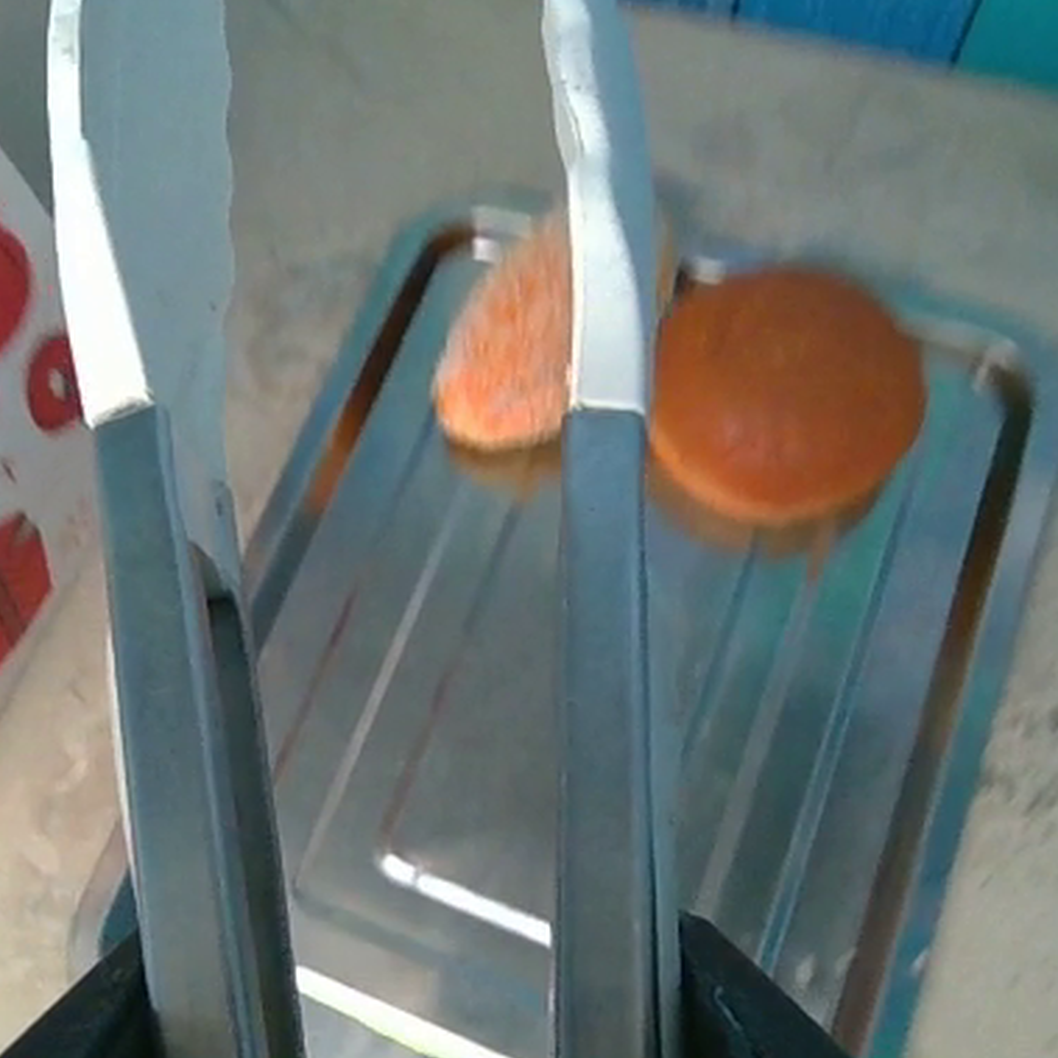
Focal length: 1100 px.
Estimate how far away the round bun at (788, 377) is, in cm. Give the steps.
Real span: about 9.0 cm
Edge pixels: (788, 266), (788, 526)
Span in the image = 526 - 266 = 260 px
Distance from the camera = focal length * real span / span in the image = 1100 * 9.0 / 260 = 38.1 cm
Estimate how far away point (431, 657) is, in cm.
39.4
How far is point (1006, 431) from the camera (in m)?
0.39
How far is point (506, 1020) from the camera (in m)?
0.35
